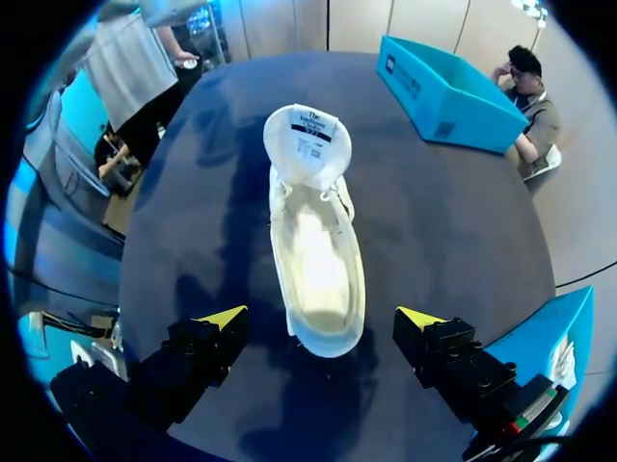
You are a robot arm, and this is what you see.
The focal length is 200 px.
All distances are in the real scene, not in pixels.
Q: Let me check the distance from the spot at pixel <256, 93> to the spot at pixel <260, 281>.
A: Around 47.5 centimetres.
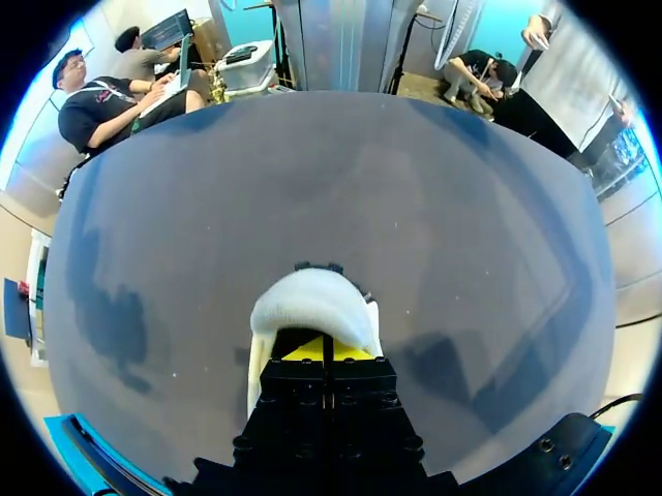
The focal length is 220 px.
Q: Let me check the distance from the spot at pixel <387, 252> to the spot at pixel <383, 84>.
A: Around 67.0 centimetres.
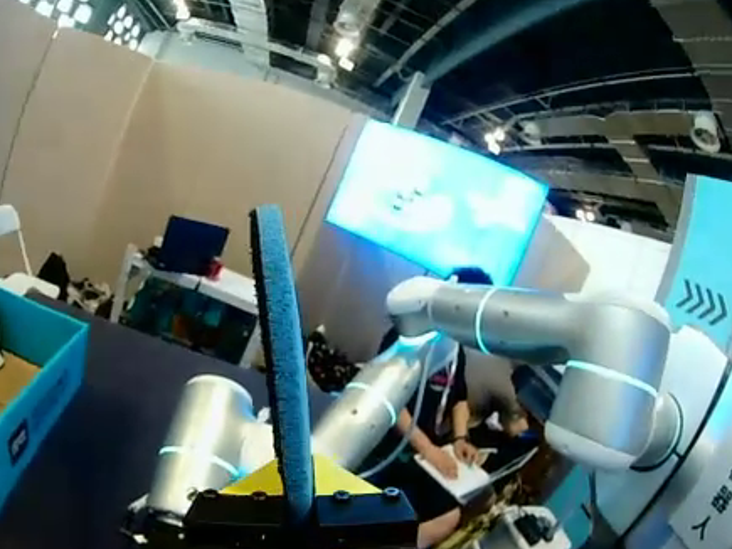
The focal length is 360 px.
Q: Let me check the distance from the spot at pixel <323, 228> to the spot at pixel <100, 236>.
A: Around 158.8 centimetres.
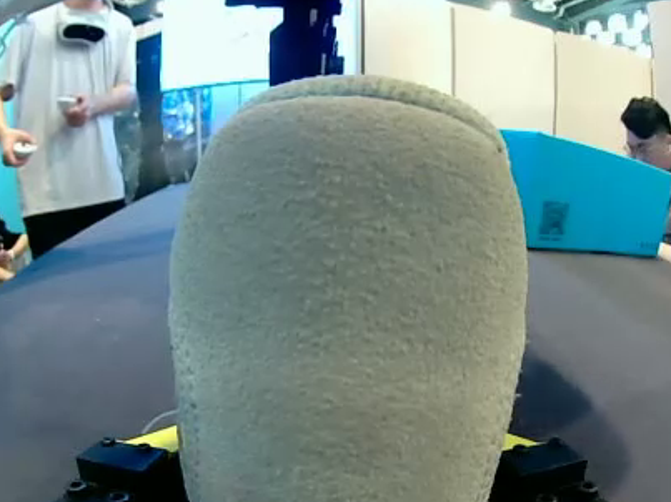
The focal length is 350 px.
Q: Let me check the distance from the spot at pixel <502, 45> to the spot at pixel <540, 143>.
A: Around 221.4 centimetres.
